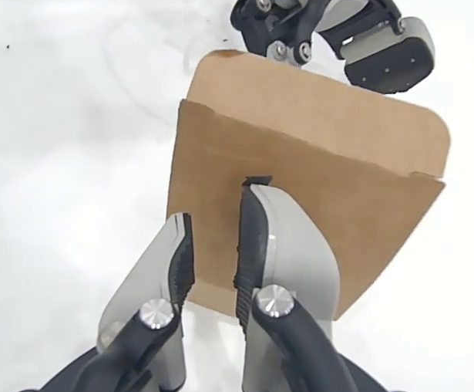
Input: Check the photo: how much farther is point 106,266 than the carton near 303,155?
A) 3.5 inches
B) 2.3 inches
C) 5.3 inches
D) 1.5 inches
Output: C)
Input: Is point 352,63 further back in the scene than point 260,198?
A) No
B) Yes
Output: B)
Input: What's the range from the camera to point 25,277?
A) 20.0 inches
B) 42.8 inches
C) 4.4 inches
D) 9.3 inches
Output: D)
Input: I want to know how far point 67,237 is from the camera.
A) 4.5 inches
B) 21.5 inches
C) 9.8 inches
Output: C)
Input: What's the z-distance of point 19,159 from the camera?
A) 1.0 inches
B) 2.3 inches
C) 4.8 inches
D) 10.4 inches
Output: D)
